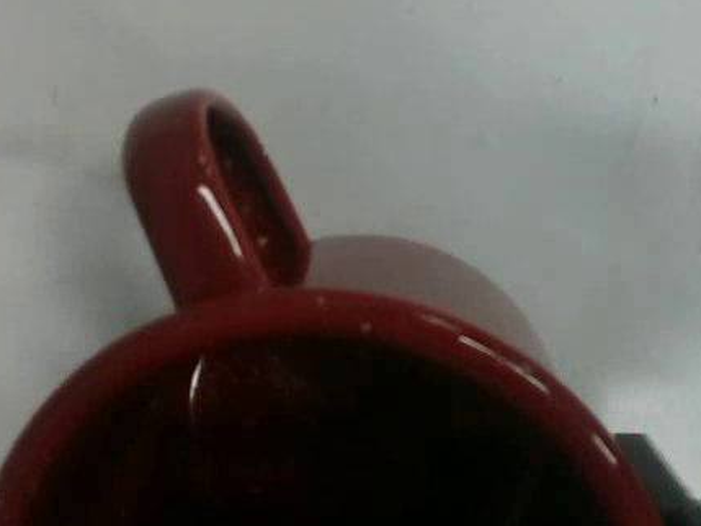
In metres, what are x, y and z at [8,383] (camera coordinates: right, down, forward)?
(-0.080, 0.028, 0.235)

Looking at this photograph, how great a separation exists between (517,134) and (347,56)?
40mm

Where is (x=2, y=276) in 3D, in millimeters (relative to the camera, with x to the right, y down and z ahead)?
(-80, 3, 230)

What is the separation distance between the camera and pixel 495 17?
0.688 ft

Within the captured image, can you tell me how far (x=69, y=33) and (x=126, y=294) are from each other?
0.058 m

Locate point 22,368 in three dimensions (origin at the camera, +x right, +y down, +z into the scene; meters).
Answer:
(-0.077, 0.025, 0.234)

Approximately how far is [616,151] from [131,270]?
111 mm

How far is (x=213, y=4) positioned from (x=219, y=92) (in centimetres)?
1.8

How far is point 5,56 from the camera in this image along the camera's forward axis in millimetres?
220

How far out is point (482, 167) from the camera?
21.5 cm

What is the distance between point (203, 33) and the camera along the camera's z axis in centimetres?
21.5

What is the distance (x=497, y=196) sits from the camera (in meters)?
0.216

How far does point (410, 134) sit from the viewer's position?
21.6cm

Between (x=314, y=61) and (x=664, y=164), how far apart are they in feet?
0.256

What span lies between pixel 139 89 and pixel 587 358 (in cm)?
11.6

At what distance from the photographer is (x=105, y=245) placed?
22.6 cm

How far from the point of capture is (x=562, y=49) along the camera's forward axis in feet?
0.687

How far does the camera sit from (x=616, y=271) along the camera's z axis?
217 millimetres
